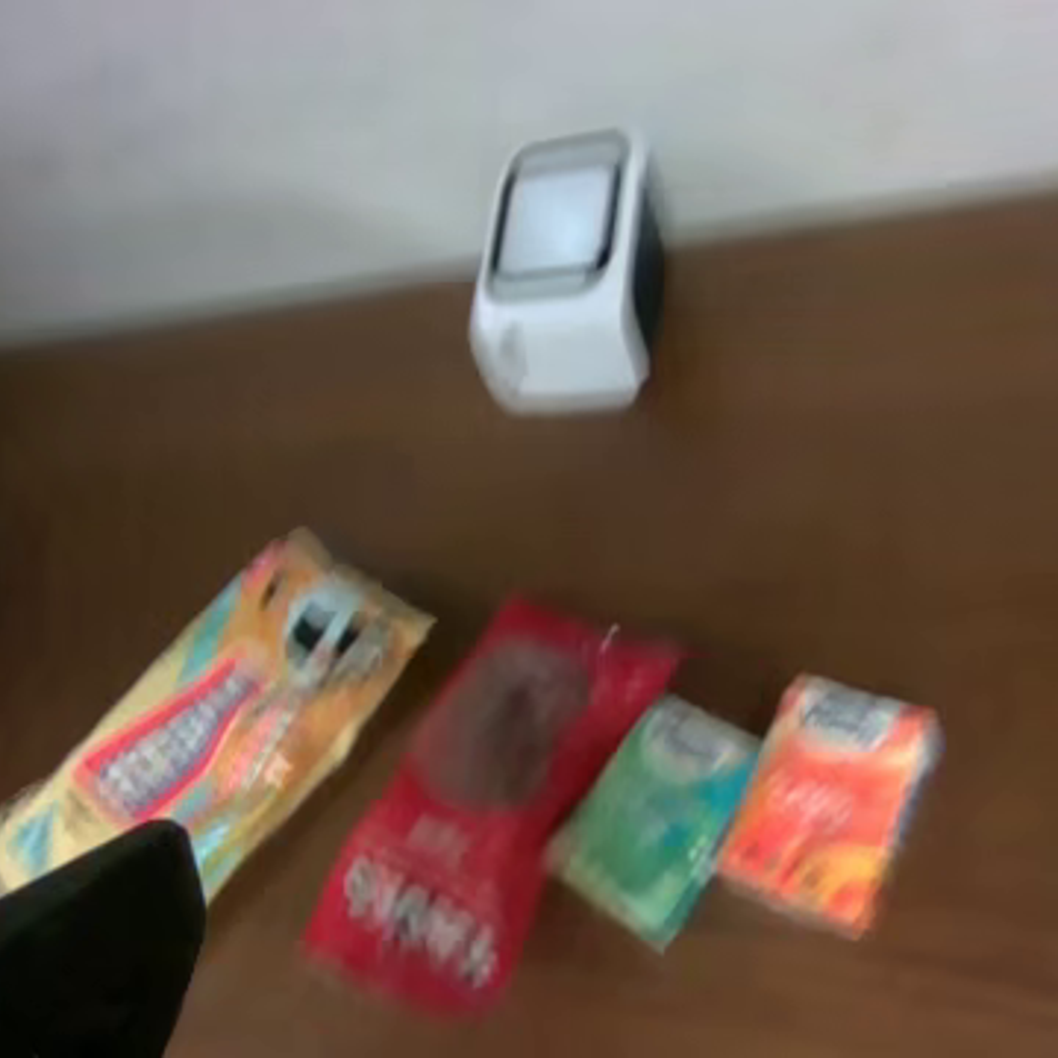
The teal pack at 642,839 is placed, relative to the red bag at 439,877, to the right in this shot.
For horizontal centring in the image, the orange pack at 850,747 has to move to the left.
